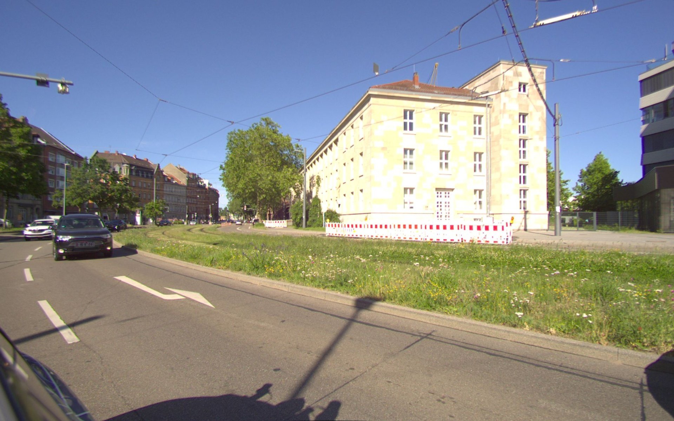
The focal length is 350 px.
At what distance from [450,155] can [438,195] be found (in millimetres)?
3746

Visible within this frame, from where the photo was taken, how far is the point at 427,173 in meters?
32.2

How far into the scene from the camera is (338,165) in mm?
42899

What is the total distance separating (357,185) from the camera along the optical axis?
35029mm

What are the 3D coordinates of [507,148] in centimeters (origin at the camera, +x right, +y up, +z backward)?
(1631, 546, -3252)

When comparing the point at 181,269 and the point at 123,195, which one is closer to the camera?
the point at 181,269

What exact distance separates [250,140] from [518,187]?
126ft

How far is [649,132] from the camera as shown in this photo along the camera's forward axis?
44848 mm

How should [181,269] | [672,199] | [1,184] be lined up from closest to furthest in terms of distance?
[181,269], [672,199], [1,184]

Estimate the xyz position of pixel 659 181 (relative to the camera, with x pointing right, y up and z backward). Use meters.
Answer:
(27.97, 2.33, -29.86)

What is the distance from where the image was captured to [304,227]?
1516 inches

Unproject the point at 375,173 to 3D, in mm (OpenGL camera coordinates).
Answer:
(3896, 3142, -31129)

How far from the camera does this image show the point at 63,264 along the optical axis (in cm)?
1210

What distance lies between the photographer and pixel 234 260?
9870 millimetres

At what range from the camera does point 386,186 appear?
103ft

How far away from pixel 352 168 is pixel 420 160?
26.8ft

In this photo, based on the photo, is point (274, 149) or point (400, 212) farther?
point (274, 149)

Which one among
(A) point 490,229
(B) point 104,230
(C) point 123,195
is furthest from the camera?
(C) point 123,195

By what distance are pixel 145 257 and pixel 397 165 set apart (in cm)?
2299

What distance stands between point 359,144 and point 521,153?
15.3 meters

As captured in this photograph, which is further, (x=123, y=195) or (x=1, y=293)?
(x=123, y=195)

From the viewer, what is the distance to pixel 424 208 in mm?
32061

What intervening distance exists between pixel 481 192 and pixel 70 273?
3264 centimetres
